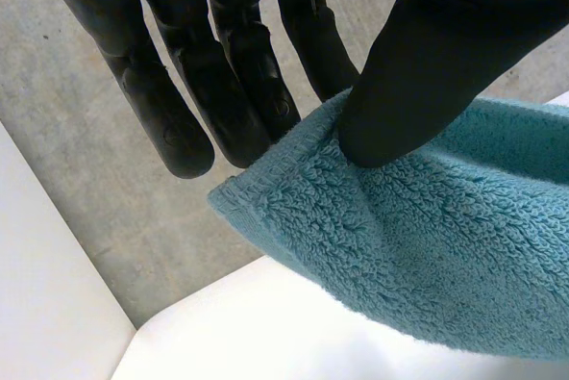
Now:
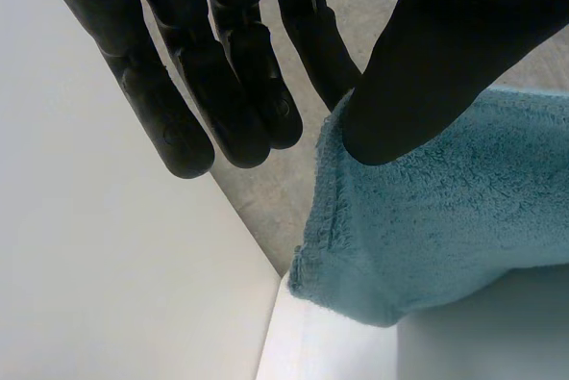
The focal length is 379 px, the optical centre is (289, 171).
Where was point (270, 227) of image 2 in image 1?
[129, 275]
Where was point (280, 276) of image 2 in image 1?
[135, 328]
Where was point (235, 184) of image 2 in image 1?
[91, 228]
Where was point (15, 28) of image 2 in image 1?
out of view
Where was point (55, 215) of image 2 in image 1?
out of view
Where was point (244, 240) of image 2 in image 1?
[94, 291]
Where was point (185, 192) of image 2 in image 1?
[16, 243]
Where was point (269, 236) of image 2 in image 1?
[128, 284]
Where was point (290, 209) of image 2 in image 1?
[152, 257]
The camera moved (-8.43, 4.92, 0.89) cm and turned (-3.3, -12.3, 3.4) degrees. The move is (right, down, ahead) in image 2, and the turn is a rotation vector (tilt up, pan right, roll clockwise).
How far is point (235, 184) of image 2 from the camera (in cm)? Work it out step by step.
Same point in image 1: (91, 228)
Lens distortion: small
Without the rotation = (91, 228) rotated by (3.3, 12.3, -3.4) degrees = (189, 210)
Disparity in x = 189 - 235 = -46 px
Pixels from centre = 189 - 289 = -100 px
Depth = (focal length * move right - pixels from centre * move ahead) / disparity = (379 * (-8.43) - (-100) * 0.89) / (-46) = (-3194.97 - (-89)) / (-46) = -3105.97 / (-46) = 67.5 cm
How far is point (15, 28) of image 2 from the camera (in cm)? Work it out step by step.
Same point in image 1: out of view, so can't triangulate
Depth by eye ≈ 38.9 cm
